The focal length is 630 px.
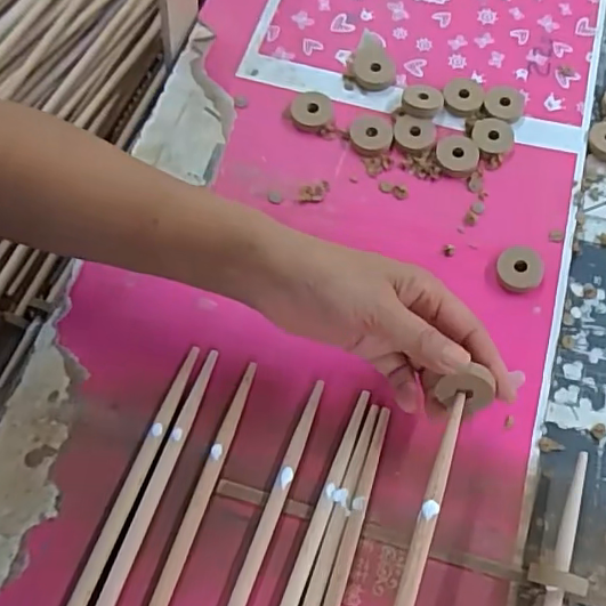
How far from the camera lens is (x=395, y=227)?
48.9 centimetres

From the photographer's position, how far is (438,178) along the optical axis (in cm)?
50.2

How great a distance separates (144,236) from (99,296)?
0.367 feet

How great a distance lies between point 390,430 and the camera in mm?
424

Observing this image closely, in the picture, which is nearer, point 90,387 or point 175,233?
point 175,233

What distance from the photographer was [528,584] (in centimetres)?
38.4

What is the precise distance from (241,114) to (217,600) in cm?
36.6

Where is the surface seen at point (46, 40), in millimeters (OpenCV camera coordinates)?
(-288, -304, 794)

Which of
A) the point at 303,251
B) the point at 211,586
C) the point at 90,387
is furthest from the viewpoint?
the point at 90,387

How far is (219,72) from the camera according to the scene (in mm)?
558

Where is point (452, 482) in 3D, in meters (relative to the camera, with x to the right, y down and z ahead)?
(0.101, 0.118, 0.409)

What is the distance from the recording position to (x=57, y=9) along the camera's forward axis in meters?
0.802

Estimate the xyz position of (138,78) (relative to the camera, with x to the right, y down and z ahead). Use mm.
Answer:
(-182, -260, 774)

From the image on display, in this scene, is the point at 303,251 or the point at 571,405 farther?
the point at 571,405

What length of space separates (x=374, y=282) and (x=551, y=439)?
17.5 cm

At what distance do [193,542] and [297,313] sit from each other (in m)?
0.159

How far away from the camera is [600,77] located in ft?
1.746

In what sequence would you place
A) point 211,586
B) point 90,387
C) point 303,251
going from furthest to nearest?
point 90,387 → point 211,586 → point 303,251

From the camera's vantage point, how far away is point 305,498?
416 mm

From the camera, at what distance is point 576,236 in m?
0.469

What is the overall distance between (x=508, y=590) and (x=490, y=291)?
0.673ft

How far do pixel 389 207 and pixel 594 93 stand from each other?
0.217 m

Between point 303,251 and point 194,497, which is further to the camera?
point 194,497
